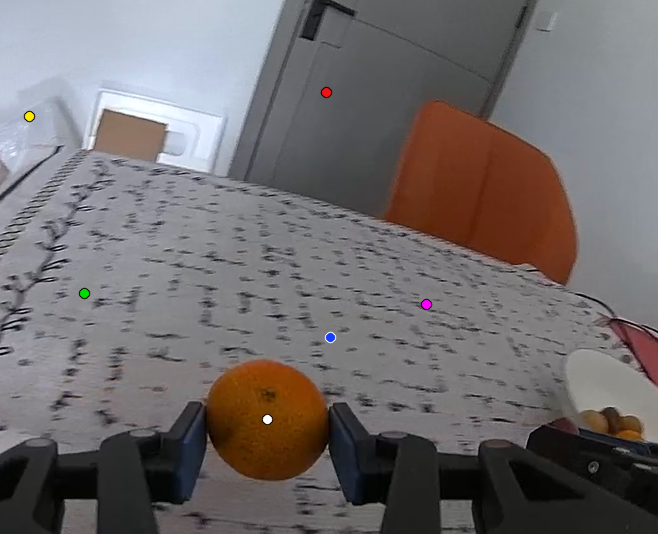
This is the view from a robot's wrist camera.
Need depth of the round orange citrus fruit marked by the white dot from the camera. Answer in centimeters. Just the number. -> 12.9
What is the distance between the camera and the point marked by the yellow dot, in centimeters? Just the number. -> 125.8
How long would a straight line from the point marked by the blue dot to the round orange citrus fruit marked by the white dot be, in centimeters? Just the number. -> 16.9
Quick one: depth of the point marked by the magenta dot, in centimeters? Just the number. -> 39.4
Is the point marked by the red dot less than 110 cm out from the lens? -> No
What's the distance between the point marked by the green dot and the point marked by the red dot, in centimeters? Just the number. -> 150.6
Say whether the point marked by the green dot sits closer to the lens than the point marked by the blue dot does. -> Yes
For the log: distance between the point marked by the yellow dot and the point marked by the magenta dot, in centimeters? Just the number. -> 144.9
